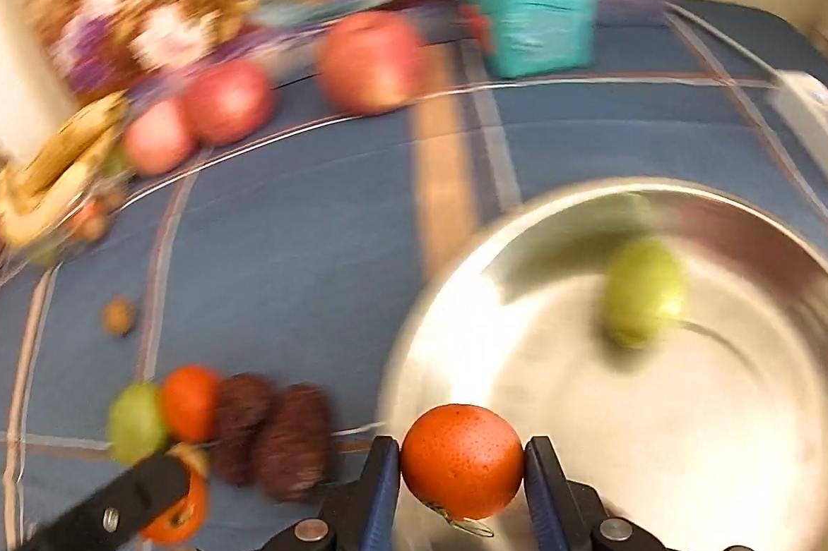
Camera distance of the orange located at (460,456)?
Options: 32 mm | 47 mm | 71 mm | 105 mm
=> 105 mm
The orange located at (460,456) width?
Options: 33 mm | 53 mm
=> 33 mm
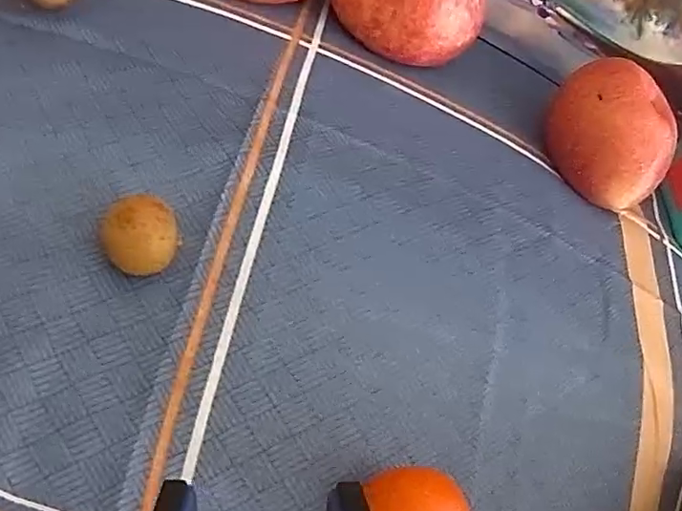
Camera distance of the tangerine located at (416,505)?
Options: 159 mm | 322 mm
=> 159 mm
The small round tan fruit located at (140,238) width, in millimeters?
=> 24 mm
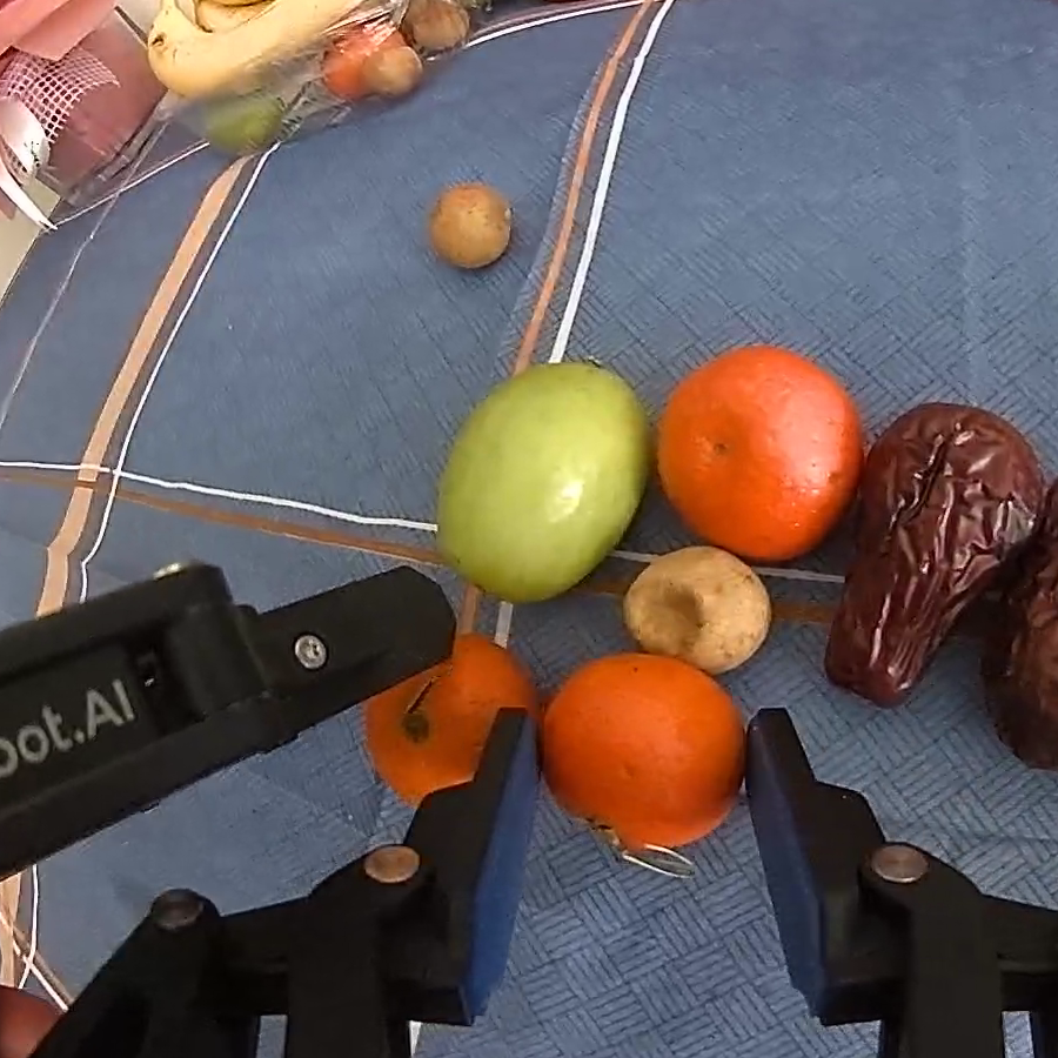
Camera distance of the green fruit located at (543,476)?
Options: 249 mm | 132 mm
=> 132 mm
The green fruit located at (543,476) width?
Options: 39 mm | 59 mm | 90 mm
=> 39 mm
